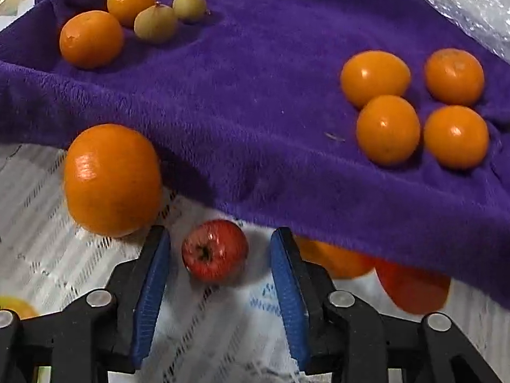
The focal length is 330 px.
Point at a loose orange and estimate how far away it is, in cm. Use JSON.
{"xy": [113, 179], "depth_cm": 10.4}
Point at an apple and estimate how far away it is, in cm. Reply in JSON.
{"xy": [215, 251], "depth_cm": 10.8}
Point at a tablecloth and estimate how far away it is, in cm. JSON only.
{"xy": [9, 216], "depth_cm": 13.1}
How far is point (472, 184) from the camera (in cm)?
13.0
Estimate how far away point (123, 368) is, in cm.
6.0
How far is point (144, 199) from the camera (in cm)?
11.0
